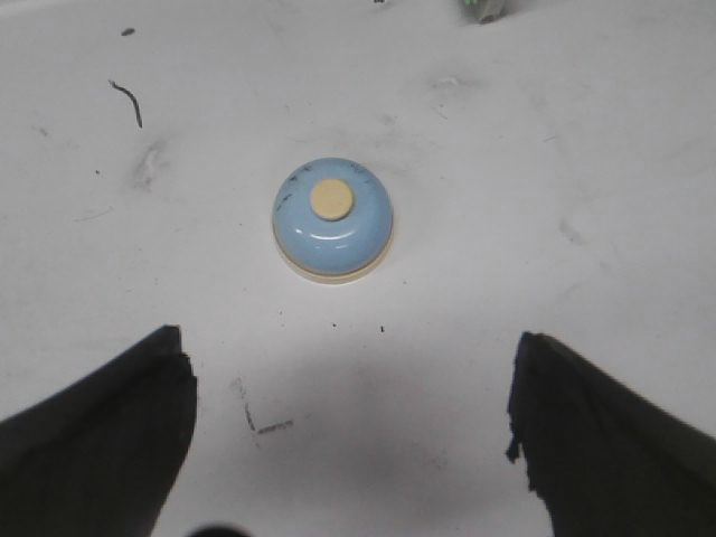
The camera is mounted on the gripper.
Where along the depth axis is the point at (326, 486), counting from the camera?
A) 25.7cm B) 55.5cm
A)
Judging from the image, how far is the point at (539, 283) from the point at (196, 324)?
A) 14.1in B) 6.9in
B)
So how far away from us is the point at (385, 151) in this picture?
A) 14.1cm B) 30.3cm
B)
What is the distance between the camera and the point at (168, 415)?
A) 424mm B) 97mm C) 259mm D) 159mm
B)
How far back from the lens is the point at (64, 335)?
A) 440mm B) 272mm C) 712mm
B)
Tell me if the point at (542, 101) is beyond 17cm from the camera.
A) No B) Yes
B)
